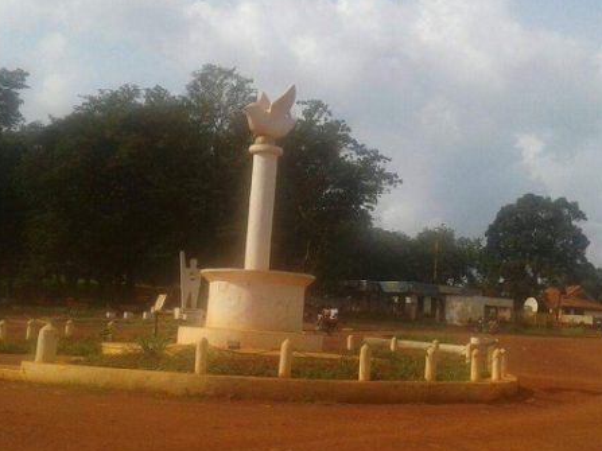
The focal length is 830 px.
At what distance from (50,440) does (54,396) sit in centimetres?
367

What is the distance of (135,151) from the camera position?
4547cm

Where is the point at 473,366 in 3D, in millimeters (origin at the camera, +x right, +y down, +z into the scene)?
(3211, 2632, 15436)

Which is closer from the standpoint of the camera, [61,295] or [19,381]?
[19,381]

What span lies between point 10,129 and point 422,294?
31.1 meters

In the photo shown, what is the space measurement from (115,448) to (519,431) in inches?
211

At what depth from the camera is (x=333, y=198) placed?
46.8m

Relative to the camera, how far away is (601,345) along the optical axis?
40.2 meters

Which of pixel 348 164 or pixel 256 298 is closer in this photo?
pixel 256 298

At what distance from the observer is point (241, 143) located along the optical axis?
1791 inches

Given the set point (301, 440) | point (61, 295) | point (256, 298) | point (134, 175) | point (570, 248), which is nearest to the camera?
point (301, 440)

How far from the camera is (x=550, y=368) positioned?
24639 millimetres

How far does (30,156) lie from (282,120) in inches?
1352

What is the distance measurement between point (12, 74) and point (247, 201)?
17615 mm

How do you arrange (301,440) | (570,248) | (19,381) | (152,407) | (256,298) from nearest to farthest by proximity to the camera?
1. (301,440)
2. (152,407)
3. (19,381)
4. (256,298)
5. (570,248)

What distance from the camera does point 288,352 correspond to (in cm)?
1339

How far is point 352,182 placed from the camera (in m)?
46.8

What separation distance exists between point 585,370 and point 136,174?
29324 mm

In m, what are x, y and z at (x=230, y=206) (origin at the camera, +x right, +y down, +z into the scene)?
(-3.79, -1.03, 45.35)

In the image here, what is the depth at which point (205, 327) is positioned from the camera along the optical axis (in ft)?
55.0

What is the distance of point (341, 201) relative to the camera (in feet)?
154

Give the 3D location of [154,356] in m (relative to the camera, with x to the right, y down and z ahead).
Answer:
(-2.52, 2.25, 14.47)
